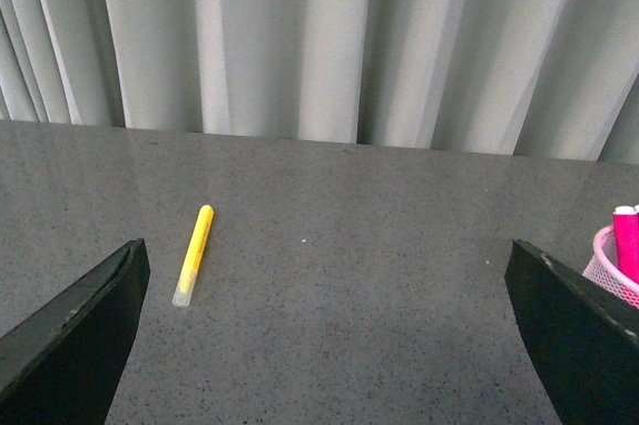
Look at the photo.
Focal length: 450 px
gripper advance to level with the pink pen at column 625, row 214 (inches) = 8.2
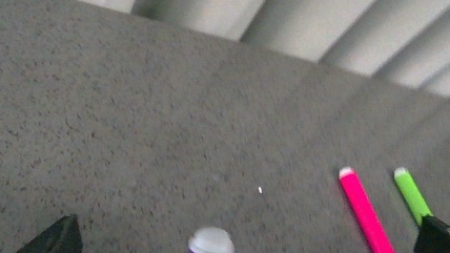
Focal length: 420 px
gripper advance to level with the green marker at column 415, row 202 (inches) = 10.5
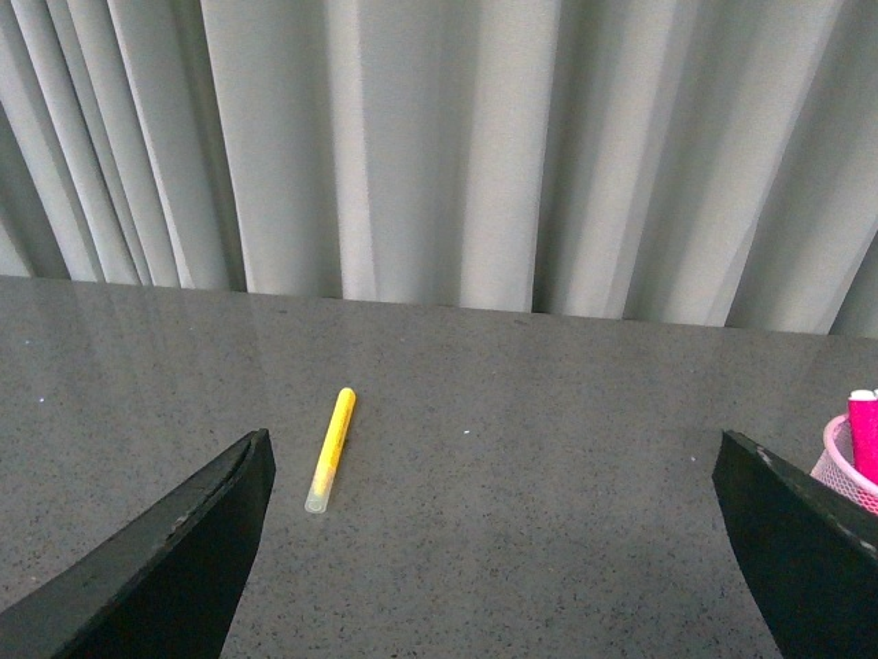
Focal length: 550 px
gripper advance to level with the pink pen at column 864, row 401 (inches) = 8.2
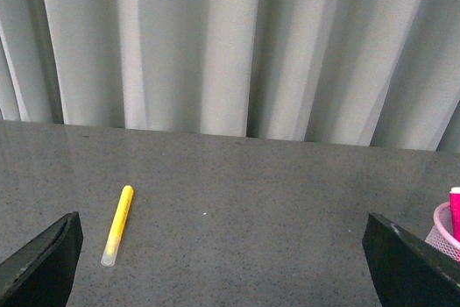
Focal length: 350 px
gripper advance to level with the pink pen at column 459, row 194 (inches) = 8.1
